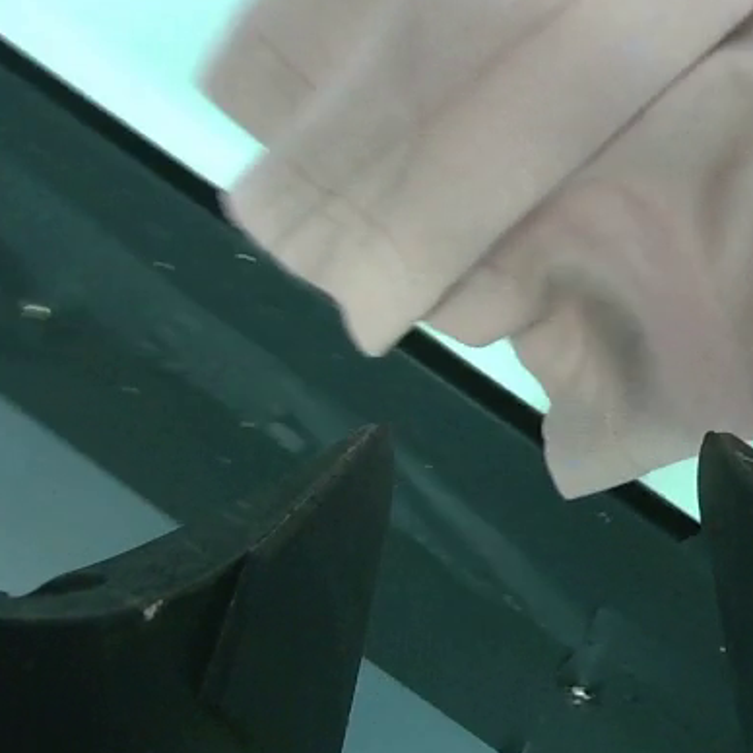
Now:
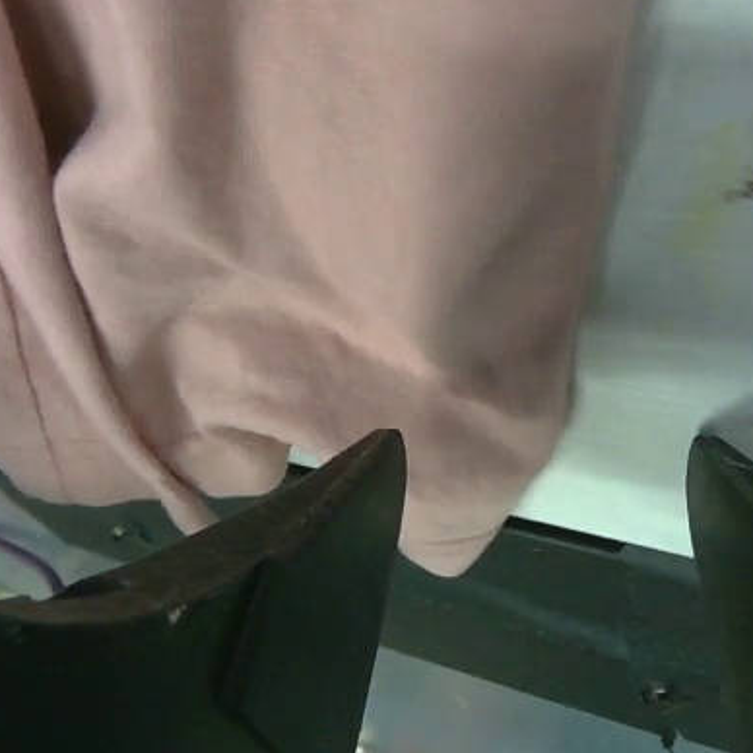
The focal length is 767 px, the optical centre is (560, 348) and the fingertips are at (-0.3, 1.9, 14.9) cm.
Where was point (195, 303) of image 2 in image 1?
[627, 180]
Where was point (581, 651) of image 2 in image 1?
[536, 629]
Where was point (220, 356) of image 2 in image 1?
[622, 222]
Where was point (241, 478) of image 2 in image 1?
[480, 322]
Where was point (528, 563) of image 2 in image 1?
[573, 524]
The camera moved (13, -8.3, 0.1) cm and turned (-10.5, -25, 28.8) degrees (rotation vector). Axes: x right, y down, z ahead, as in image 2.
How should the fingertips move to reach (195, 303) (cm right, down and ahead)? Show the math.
Match in image 1: (627, 180)
Lens distortion: small
Corrected for the turn = (627, 180) rotated by (10.5, 25, -28.8) degrees = (850, -109)
Disparity in x = 850 - 195 = 655 px
Pixels from centre = 850 - 560 = 290 px
Depth = (focal length * move right - pixels from centre * move ahead) / disparity = (767 * 13 - 290 * 0.1) / 655 = (9971 - 29) / 655 = 9942 / 655 = 15.2 cm
Right of the camera = (x - centre x) * depth / focal length = (195 - 560) * 15.2 / 767 = -7.2 cm
Down from the camera = (y - centre y) * depth / focal length = (303 - 348) * 15.2 / 767 = -0.9 cm
From the fingertips = (right, down, depth) - fingertips = (-7.2, -0.9, 15.2) - (-0.3, 1.9, 14.9) = (-6.9, -2.8, 0.3) cm
Between the fingers? no
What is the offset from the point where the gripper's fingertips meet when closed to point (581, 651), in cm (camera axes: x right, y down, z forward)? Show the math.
Match in image 1: (536, 629)
Lens distortion: small
Corrected for the turn = (536, 629) rotated by (10.5, 25, -28.8) degrees = (987, 393)
Disparity in x = 987 - 581 = 406 px
Pixels from centre = 987 - 560 = 427 px
Depth = (focal length * move right - pixels from centre * move ahead) / disparity = (767 * 13 - 427 * 0.1) / 406 = (9971 - 42.7) / 406 = 9928.3 / 406 = 24.5 cm
Right of the camera = (x - centre x) * depth / focal length = (581 - 560) * 24.5 / 767 = 0.7 cm
Down from the camera = (y - centre y) * depth / focal length = (651 - 348) * 24.5 / 767 = 9.7 cm
From the fingertips = (right, down, depth) - fingertips = (0.7, 9.7, 24.5) - (-0.3, 1.9, 14.9) = (1.0, 7.8, 9.6) cm
Between the fingers? no
